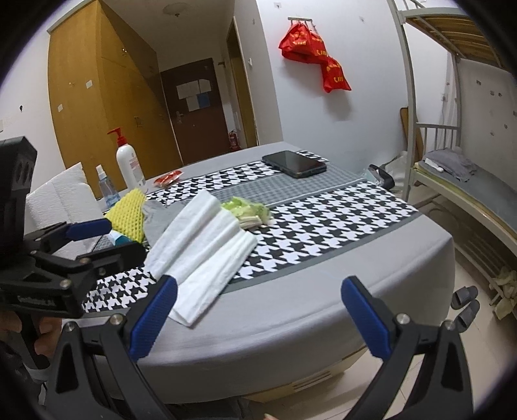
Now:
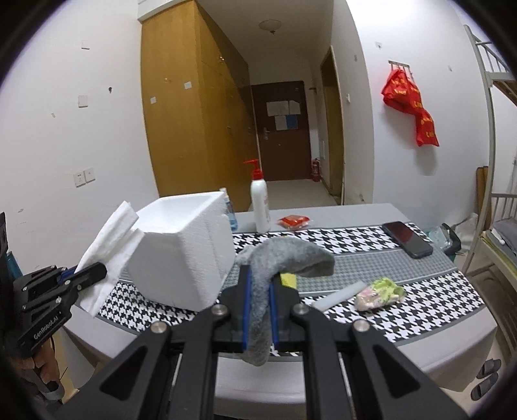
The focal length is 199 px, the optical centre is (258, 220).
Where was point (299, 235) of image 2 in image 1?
[169, 189]
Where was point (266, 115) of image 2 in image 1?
[177, 99]
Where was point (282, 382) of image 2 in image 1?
hidden
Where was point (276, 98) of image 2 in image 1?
[186, 79]
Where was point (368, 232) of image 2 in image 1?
[245, 167]
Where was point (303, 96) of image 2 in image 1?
[213, 72]
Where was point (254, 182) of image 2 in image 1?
[119, 149]
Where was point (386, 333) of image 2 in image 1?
[240, 268]
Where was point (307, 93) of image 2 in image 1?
[216, 68]
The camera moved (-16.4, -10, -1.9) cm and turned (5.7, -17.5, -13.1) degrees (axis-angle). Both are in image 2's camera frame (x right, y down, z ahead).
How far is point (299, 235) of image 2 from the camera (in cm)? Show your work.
Match in image 1: (169, 189)
Lens distortion: too large to triangulate
Depth ≈ 51.7 cm
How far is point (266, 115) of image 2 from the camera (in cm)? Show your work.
Match in image 1: (177, 99)
Lens distortion: too large to triangulate
Depth ≈ 356.0 cm
